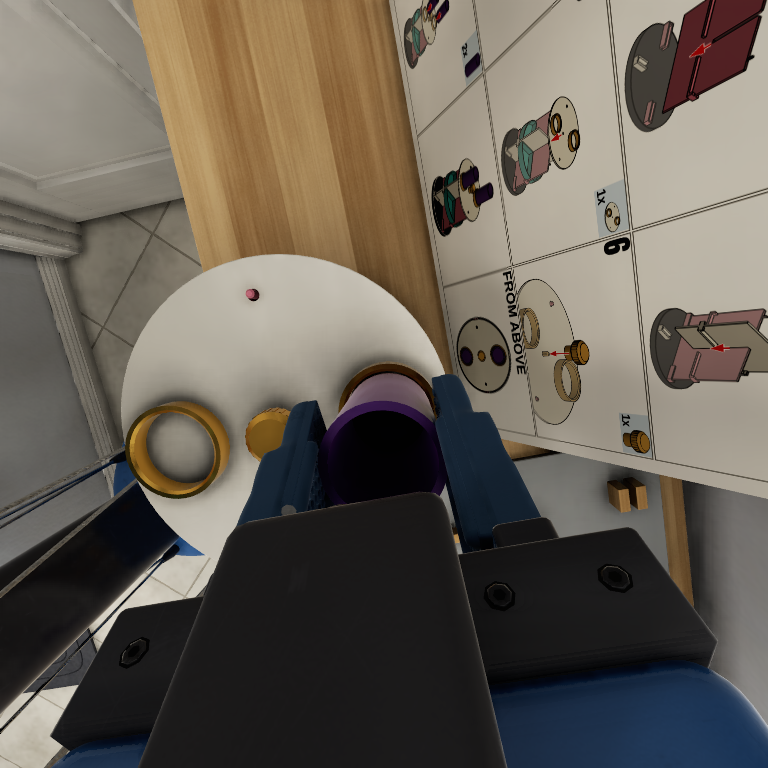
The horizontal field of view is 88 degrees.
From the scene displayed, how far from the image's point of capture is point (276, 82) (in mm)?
361

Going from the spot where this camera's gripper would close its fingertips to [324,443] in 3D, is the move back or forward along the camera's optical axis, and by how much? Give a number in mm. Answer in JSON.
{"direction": "back", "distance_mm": 26}

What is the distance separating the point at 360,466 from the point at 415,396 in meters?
0.042

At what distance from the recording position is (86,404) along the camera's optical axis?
1195 mm

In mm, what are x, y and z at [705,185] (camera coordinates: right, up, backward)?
(151, 93, -184)

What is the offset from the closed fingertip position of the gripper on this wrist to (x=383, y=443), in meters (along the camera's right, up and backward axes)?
(0.001, -0.017, -0.046)

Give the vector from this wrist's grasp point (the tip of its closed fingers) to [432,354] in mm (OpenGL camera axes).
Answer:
(28, 30, -56)

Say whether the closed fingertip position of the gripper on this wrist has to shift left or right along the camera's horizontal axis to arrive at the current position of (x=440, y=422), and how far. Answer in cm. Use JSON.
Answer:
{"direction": "right", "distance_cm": 1.9}

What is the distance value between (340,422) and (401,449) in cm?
8.0

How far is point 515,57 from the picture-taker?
252 mm

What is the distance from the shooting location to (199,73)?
0.362 m

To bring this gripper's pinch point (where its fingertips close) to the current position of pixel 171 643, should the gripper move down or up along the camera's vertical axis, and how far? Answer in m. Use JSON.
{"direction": "down", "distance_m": 0.030}

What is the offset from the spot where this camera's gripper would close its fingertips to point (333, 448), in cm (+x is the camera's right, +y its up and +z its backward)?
(-1.7, -1.0, 1.3)

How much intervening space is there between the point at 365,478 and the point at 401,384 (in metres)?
0.042

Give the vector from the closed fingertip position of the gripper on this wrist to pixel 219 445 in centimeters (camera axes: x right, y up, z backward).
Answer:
(-8.8, -2.0, -5.6)

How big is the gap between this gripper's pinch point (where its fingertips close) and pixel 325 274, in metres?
0.093

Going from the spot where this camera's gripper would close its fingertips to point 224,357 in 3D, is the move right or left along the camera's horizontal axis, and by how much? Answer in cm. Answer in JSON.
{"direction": "left", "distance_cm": 8.7}

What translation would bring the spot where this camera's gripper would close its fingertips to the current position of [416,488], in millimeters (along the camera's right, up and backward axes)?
(14, -26, 10)

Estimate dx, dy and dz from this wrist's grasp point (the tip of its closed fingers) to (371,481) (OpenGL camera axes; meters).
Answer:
(-0.004, -0.027, -0.006)

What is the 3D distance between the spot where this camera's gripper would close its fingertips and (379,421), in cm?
4.5
